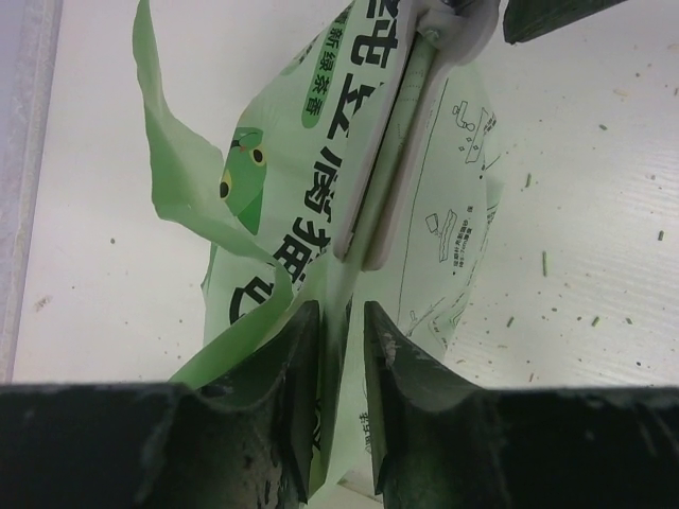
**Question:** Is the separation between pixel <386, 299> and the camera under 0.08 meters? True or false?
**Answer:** false

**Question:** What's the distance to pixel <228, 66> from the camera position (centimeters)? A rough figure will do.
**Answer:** ~35 centimeters

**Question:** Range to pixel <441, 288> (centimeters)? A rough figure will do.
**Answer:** ~19 centimeters

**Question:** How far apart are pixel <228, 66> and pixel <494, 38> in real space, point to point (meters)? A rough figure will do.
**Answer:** ~0.22 meters

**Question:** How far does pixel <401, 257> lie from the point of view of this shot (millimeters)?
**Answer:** ~165 millimeters

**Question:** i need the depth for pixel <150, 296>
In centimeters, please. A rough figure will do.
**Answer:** ~40 centimeters

